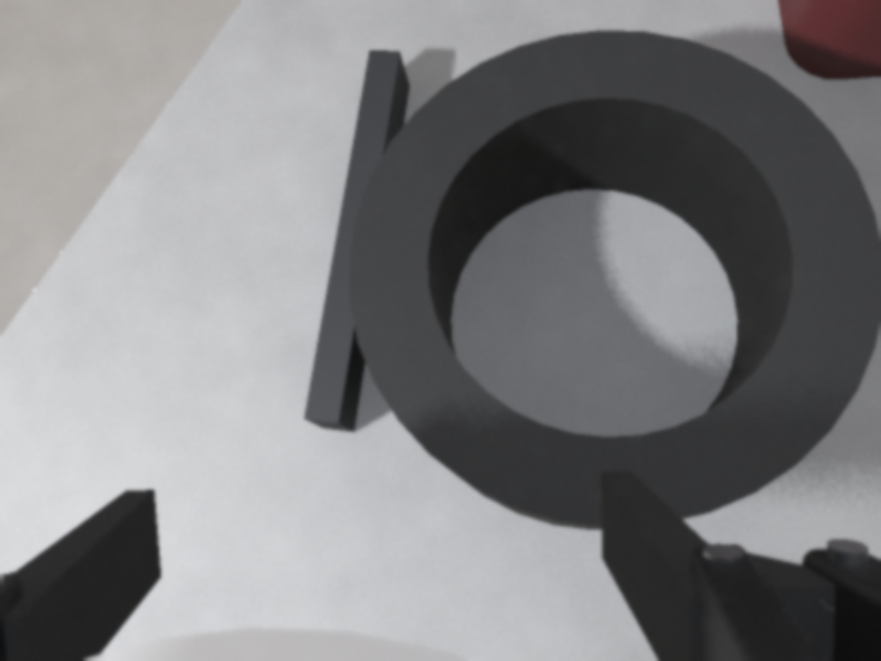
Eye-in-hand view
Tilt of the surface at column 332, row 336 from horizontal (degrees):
0 degrees
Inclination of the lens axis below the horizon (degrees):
73 degrees
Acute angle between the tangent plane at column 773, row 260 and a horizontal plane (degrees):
90 degrees
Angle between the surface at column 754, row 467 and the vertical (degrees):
90 degrees
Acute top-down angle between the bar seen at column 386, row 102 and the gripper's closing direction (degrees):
80 degrees
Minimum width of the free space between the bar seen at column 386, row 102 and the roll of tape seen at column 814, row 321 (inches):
0.2 inches
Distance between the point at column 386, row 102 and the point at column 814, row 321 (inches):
4.9 inches
